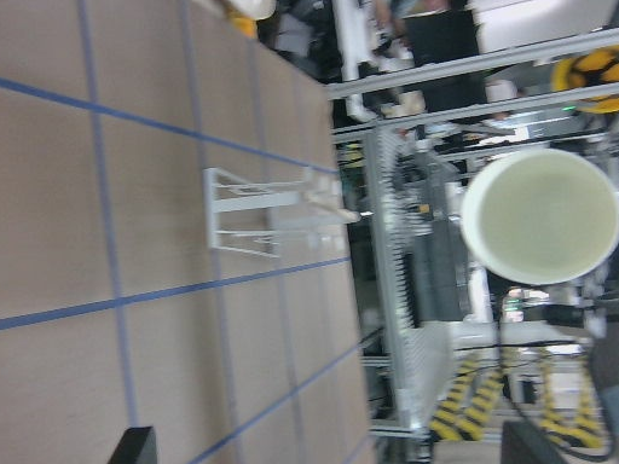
If I drew a straight line from the surface at (x=293, y=334) to the surface at (x=30, y=358), how long would it be? -> 433 mm
Tell me: the surface at (x=82, y=70) or the surface at (x=30, y=358), which is nearer the camera? -> the surface at (x=30, y=358)
Does the surface at (x=196, y=393) or the surface at (x=293, y=334) sit farther from the camera? -> the surface at (x=293, y=334)
Between the surface at (x=195, y=308) and the surface at (x=196, y=393), how far is it? -> 99 mm
How far into the scene is the surface at (x=161, y=105), counting from the camera? -> 645 mm
depth of the surface at (x=195, y=308) -> 664 mm
